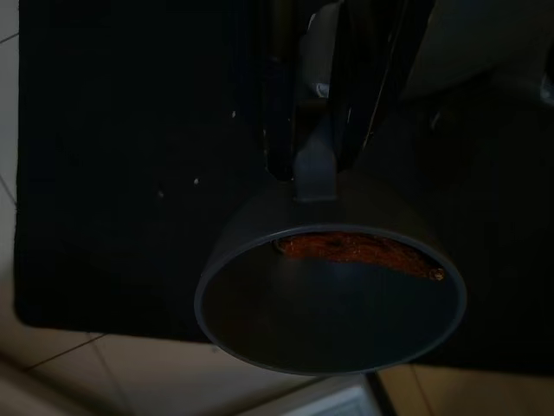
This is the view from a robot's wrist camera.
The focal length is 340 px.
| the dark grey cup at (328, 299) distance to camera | 6 in. |
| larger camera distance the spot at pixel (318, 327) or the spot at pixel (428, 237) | The spot at pixel (318, 327). |
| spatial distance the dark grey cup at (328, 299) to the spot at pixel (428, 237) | 3 in. |
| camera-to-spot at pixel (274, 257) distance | 6 in. |
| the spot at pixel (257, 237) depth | 3 in. |
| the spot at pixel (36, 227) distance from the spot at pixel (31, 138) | 6 in. |
